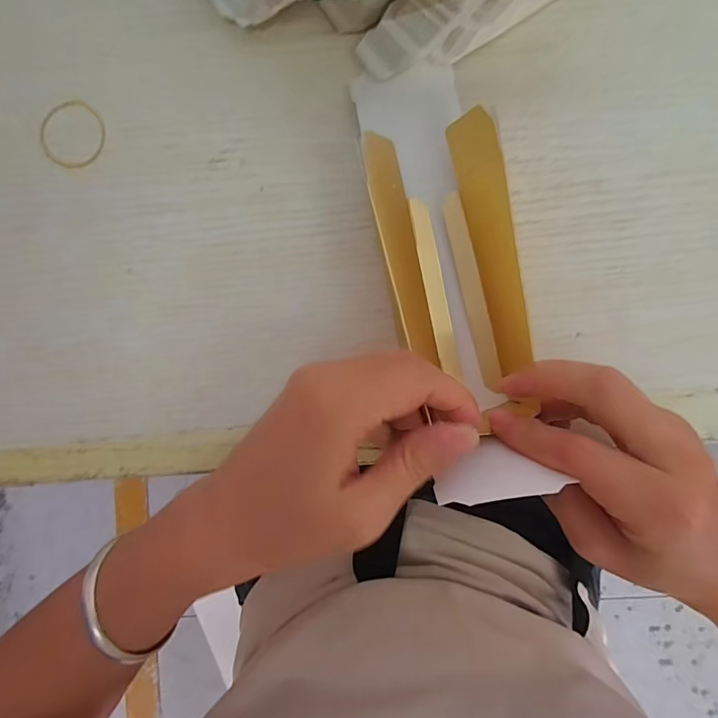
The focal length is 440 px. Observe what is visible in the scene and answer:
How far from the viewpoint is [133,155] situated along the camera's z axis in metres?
0.23

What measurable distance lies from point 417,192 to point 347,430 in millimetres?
129

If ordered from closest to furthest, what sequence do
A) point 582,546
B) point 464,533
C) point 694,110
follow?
point 582,546
point 694,110
point 464,533

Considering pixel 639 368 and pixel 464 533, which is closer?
pixel 639 368

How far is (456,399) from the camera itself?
169 millimetres

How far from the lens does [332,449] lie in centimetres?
15.1

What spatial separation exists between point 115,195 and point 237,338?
0.10 metres

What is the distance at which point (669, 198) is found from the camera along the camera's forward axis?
0.716ft

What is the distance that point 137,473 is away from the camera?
0.23m

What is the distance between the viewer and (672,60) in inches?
8.54

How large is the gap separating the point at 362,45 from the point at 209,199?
0.360ft

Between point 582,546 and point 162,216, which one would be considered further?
point 162,216

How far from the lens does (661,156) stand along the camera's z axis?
0.22m

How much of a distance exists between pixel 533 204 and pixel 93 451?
10.32 inches

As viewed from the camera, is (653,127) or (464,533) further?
(464,533)

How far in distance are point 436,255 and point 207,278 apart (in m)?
0.12

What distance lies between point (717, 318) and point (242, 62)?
0.894ft

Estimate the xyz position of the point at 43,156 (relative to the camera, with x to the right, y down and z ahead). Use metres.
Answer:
(-0.168, -0.108, 0.236)

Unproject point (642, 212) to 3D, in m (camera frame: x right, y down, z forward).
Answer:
(0.142, -0.073, 0.221)

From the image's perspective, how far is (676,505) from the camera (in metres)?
0.15

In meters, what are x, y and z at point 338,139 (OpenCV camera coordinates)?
(-0.010, -0.112, 0.226)

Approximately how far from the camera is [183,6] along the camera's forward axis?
230mm

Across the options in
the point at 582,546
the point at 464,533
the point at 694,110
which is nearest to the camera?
the point at 582,546
